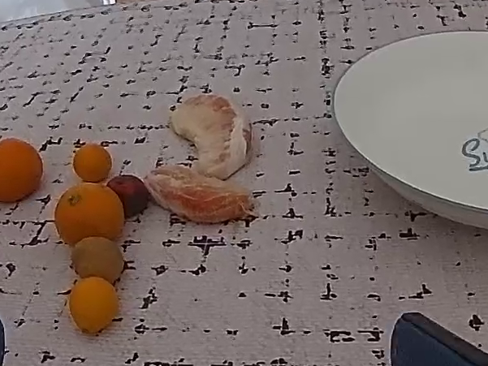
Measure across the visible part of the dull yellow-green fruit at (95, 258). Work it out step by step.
True size ≈ 2.7 cm
Edge pixels: (72, 253), (124, 264)
Apparent size = sqrt((124 - 72)^2 + (264 - 253)^2) = 53 px
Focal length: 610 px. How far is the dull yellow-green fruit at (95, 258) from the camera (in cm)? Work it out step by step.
Distance from the camera = focal length * true size / apparent size = 610 * 2.7 / 53 = 31.1 cm
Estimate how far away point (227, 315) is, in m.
0.277
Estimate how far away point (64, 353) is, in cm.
27.3
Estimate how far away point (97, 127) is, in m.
0.439
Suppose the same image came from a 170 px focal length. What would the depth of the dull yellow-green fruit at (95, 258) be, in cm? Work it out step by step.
Distance from the camera = focal length * true size / apparent size = 170 * 2.7 / 53 = 8.7 cm
